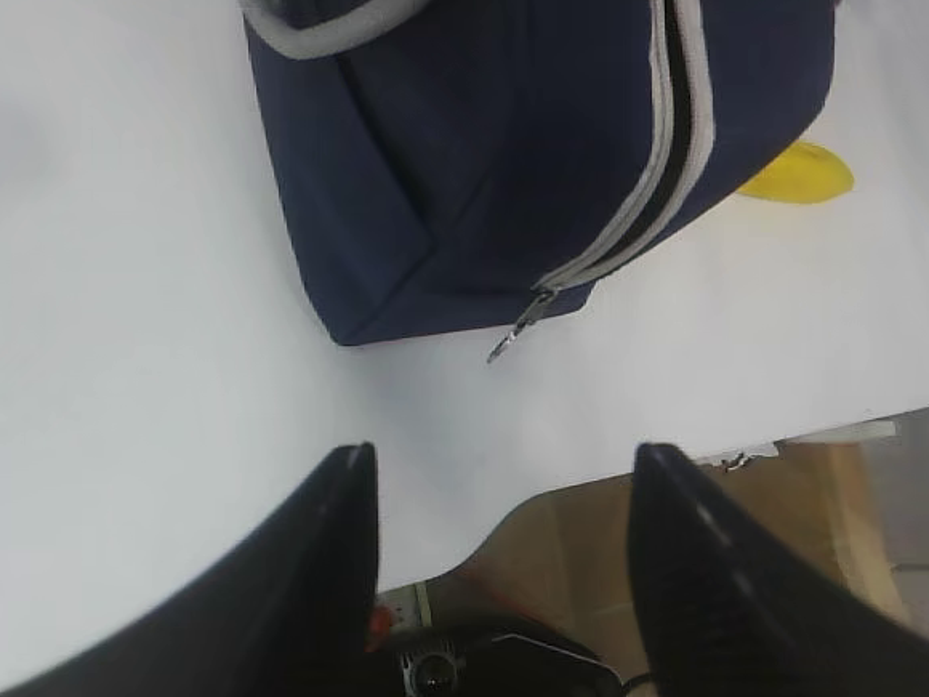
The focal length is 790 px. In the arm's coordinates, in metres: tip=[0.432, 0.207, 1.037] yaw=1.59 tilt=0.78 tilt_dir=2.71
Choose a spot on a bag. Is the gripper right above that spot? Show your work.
Bag: at (524, 111)
Spot straight below the gripper: (264, 535)
Gap right in the picture ≈ 0.030 m
Gap up in the picture ≈ 0.107 m
Picture right, in the arm's axes = (cos(yaw), sin(yaw)) = (cos(1.59), sin(1.59)) = (-0.019, 1.000)
Picture up, in the arm's axes = (-sin(yaw), cos(yaw)) = (-1.000, -0.019)
Move = gap right * picture right + gap up * picture up = 0.030 * (-0.019, 1.000) + 0.107 * (-1.000, -0.019) = (-0.108, 0.028) m
New position = tip + move = (0.432, 0.207) + (-0.108, 0.028) = (0.324, 0.235) m
Length of the move = sqrt((-0.108)^2 + 0.028^2) = 0.112 m
Lined up (within 0.02 m)? 0.112 >= 0.02, so no
